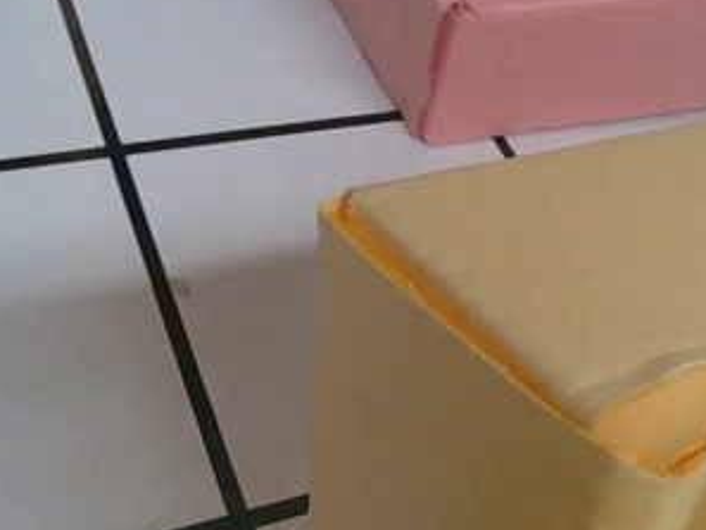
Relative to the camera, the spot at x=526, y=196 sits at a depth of nine centimetres.
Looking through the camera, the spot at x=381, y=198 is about nine centimetres away.
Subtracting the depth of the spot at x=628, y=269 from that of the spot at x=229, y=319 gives twelve centimetres.
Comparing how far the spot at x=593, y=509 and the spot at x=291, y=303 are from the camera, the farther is the spot at x=291, y=303.
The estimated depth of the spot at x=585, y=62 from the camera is twenty-five centimetres.
